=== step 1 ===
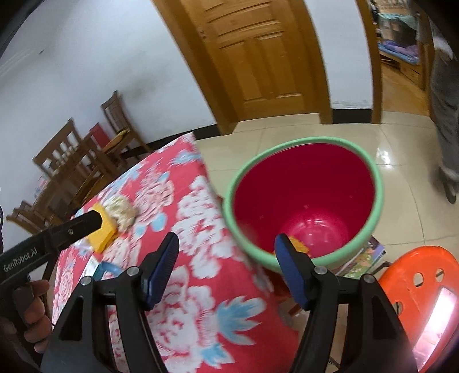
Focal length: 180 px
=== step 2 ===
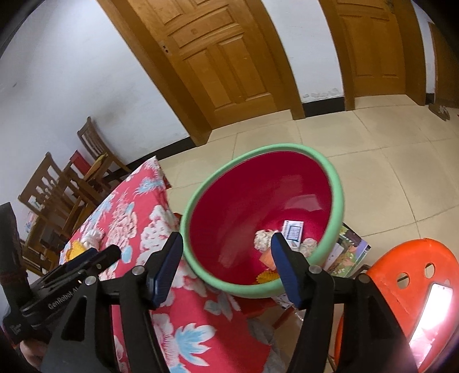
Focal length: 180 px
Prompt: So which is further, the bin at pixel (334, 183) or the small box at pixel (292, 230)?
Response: the small box

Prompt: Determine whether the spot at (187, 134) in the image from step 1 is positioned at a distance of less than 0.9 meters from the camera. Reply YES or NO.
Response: YES

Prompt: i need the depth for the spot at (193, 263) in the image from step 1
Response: approx. 0.201 meters

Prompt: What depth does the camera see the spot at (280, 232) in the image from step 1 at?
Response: approx. 0.441 meters

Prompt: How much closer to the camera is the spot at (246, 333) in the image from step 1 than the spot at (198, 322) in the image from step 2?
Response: 0.023 meters

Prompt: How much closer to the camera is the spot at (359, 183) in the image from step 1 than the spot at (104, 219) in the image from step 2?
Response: 0.153 meters

